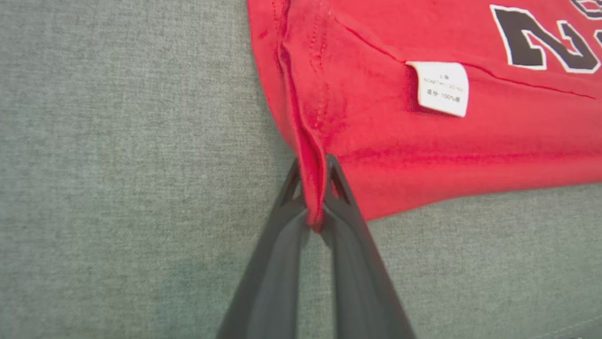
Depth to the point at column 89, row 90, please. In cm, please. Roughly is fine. 11 cm.
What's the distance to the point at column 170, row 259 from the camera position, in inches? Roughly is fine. 4 in.
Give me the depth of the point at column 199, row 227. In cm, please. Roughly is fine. 11 cm.
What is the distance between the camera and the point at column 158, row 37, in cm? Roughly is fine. 11 cm.
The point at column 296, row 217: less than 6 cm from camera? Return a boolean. False
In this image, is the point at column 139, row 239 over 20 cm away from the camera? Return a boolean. False
